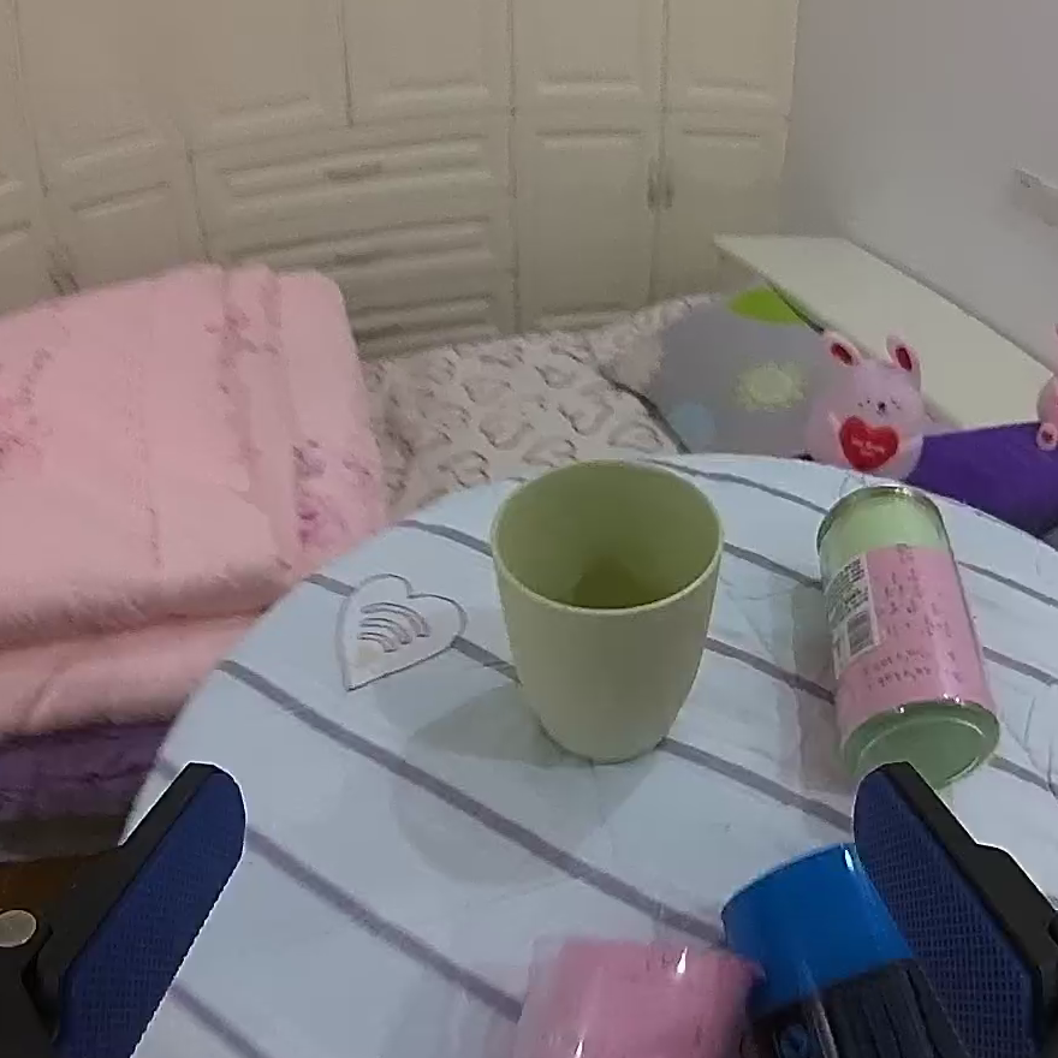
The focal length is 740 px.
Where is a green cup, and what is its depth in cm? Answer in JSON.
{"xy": [604, 550], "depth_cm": 28.9}
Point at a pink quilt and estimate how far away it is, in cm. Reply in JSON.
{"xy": [69, 500], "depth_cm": 68.9}
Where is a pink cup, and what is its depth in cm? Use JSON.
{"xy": [623, 1038], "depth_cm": 16.1}
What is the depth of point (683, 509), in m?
0.261
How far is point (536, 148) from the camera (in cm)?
164.6
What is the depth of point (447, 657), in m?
0.329
